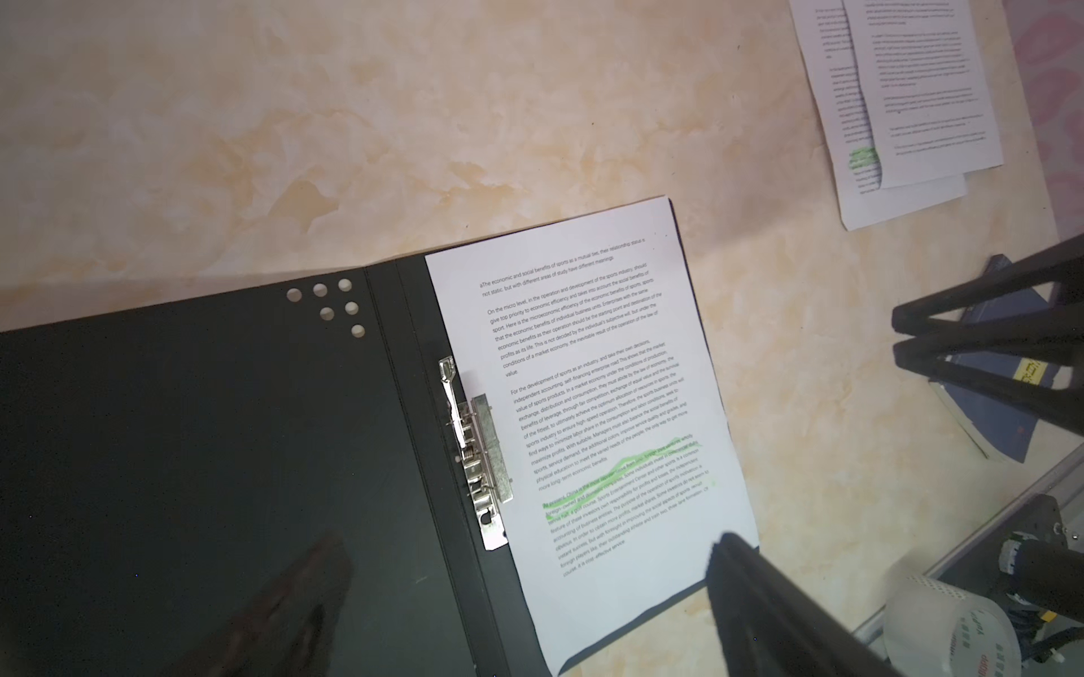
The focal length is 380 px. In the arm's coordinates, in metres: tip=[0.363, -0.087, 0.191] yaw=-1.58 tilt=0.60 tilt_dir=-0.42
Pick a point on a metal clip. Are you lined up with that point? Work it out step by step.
Metal clip: at (478, 462)
Going straight down, the gripper lands at: (456, 438)
Gap right in the image ≈ 0.016 m
Gap up in the image ≈ -0.018 m
Image right, in the arm's axes = (cos(yaw), sin(yaw)) = (cos(-1.58), sin(-1.58)) = (-0.009, -1.000)
Image up, in the arm's axes = (-sin(yaw), cos(yaw)) = (1.000, -0.009)
Move = gap right * image right + gap up * image up = 0.016 * (-0.009, -1.000) + (-0.018) * (1.000, -0.009) = (-0.018, -0.016) m
Target = tip + move = (0.363, -0.087) + (-0.018, -0.016) = (0.345, -0.103) m
Length of the move = sqrt((-0.018)^2 + (-0.016)^2) = 0.024 m
Lined up (within 0.02 m)? 0.024 >= 0.02, so no
